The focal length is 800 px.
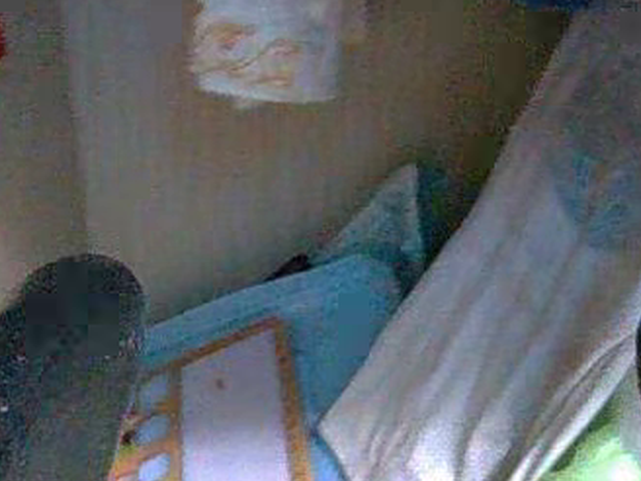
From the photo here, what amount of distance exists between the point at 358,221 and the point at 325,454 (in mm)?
194

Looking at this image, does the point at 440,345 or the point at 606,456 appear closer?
the point at 606,456

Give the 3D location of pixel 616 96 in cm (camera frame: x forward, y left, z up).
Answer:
(45.6, -17.0, 8.2)

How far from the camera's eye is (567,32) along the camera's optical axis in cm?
50.5

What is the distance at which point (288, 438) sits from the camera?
58.5cm

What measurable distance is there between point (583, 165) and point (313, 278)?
0.815 feet

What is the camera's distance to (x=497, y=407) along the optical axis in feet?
1.648

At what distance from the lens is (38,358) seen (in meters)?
0.072

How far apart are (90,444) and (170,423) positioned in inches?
22.62

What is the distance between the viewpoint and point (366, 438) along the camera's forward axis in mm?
560

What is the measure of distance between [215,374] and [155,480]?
0.095 m

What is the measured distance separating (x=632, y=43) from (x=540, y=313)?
0.167 meters

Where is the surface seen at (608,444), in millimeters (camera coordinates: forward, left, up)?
(433, -159, -113)

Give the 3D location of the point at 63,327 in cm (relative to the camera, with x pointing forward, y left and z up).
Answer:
(7.8, 2.5, -0.9)

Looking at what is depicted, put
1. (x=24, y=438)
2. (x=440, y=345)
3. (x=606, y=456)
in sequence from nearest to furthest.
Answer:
1. (x=24, y=438)
2. (x=606, y=456)
3. (x=440, y=345)

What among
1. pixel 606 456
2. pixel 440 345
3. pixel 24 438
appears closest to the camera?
pixel 24 438

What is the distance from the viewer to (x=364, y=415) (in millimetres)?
571

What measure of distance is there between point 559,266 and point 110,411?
42.9 centimetres

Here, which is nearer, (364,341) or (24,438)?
(24,438)

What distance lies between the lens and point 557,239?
0.487 metres

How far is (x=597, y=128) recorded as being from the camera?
46.6 cm

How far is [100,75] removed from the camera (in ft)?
2.110

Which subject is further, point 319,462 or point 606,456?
point 319,462
